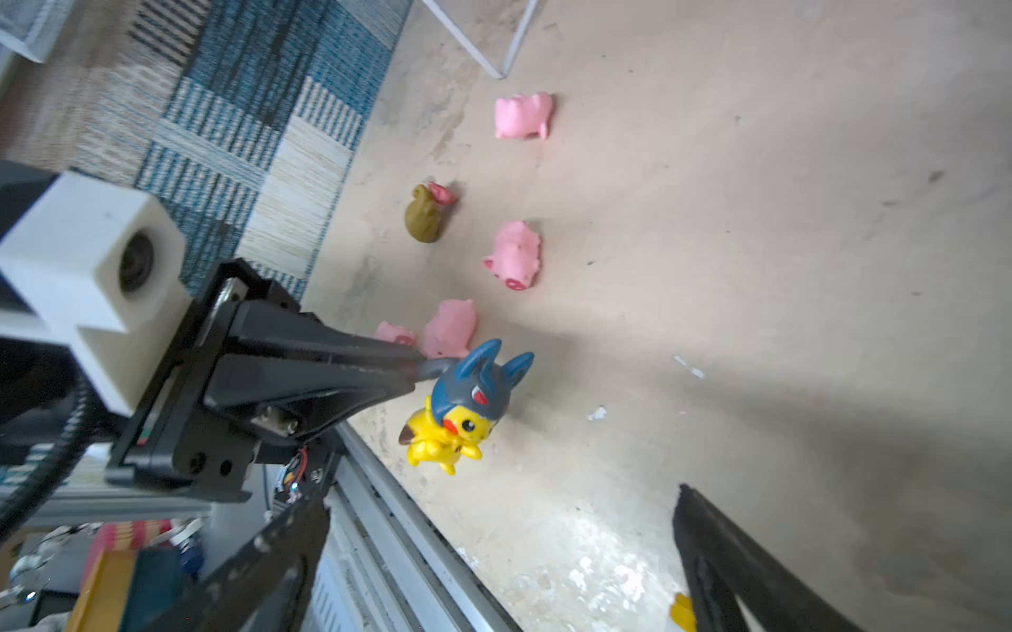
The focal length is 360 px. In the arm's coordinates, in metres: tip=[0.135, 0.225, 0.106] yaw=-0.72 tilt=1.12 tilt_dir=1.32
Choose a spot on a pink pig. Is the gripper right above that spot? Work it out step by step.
Pink pig: at (514, 262)
Going straight down, the gripper lands at: (644, 508)
Offset right in the image ≈ -0.045 m
Offset up in the image ≈ 0.129 m
Image right, in the arm's axes = (cos(yaw), sin(yaw)) = (cos(-0.72), sin(-0.72)) = (0.752, -0.659)
Image up, in the arm's axes = (-sin(yaw), cos(yaw)) = (0.659, 0.752)
Move = offset right · image right + offset up · image up = -0.045 · (0.752, -0.659) + 0.129 · (0.659, 0.752) = (0.051, 0.127) m
Target = tip + move = (0.135, 0.225) + (0.051, 0.127) = (0.186, 0.352) m
Length of the move = √(0.051² + 0.127²) = 0.137 m
Lined up (within 0.02 m)? 0.137 ≥ 0.02, so no
